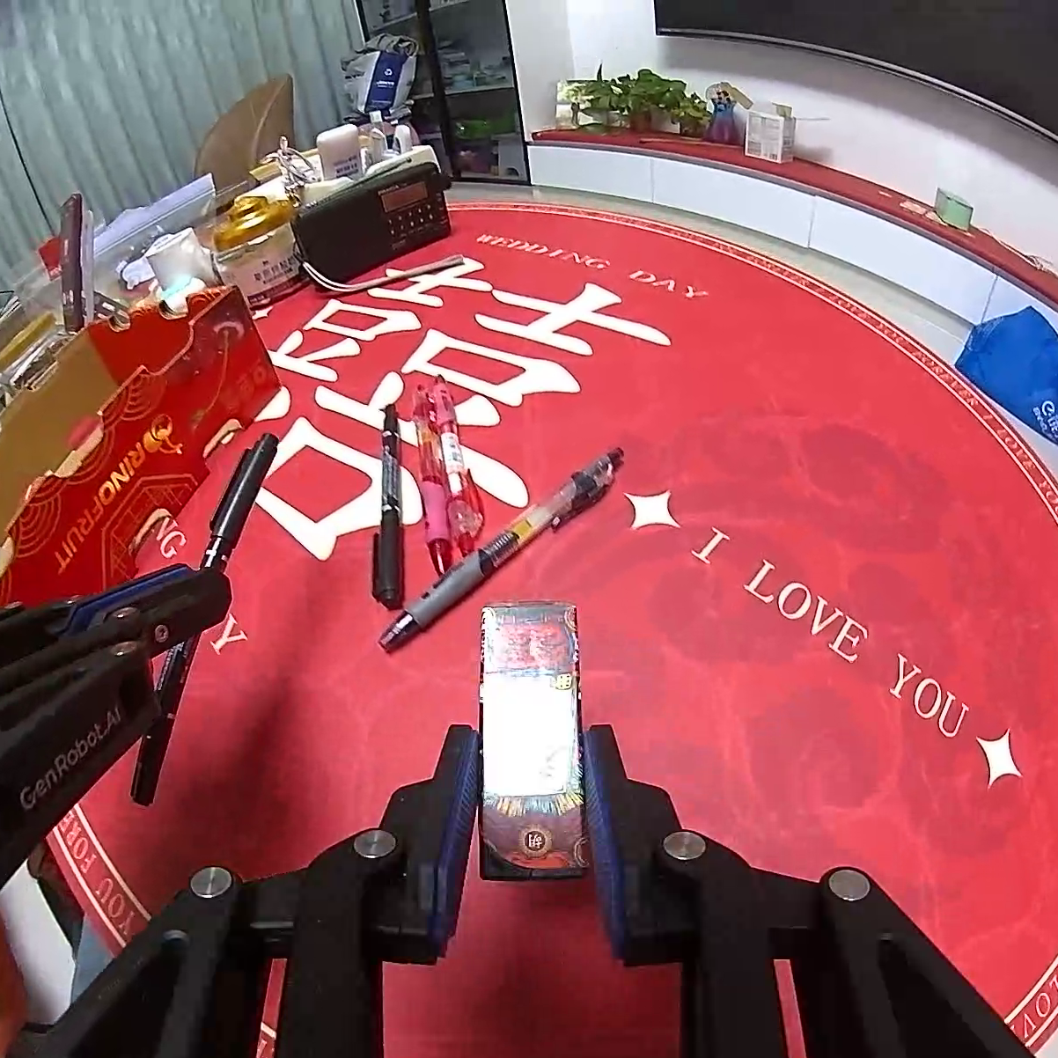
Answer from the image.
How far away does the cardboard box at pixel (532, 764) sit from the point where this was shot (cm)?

11.4

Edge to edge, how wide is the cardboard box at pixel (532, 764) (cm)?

2.2

